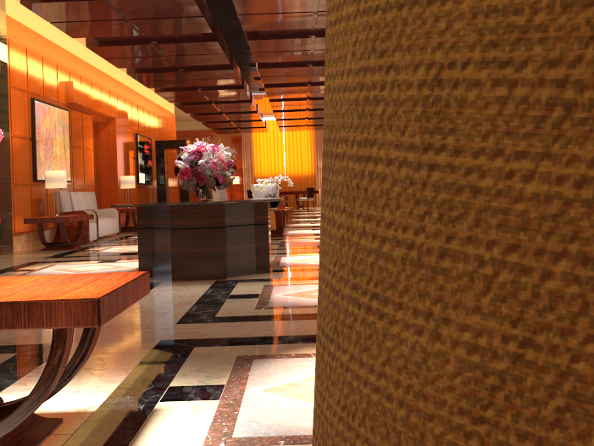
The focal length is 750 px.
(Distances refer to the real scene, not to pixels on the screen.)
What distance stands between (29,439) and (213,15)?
12301 mm

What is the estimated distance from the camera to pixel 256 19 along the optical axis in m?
10.6

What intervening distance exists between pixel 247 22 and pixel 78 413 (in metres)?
8.65

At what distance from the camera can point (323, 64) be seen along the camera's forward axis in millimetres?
14965

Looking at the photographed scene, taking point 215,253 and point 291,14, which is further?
point 291,14

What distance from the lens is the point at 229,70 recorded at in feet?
49.4

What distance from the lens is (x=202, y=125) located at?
34679 mm

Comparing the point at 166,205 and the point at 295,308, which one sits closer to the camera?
the point at 295,308

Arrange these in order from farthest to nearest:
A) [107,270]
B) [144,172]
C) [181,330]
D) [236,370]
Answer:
[144,172]
[107,270]
[181,330]
[236,370]

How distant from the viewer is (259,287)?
6.45 m

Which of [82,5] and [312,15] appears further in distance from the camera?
[312,15]

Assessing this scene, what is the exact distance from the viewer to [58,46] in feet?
47.6

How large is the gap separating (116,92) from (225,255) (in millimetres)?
13111

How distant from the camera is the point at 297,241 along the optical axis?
12.0m

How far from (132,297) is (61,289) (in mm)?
265

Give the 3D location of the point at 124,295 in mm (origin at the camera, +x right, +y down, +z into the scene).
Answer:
(-569, 237, 2480)

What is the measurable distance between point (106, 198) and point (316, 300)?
1367 cm

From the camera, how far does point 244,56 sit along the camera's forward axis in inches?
723

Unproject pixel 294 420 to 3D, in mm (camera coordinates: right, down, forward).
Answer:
(-10, 706, 2747)

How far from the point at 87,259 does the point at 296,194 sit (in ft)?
65.7

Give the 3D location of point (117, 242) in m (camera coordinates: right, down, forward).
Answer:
(-3.23, 0.34, 13.51)

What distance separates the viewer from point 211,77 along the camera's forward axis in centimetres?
1588

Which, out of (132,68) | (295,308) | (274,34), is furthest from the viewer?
(132,68)
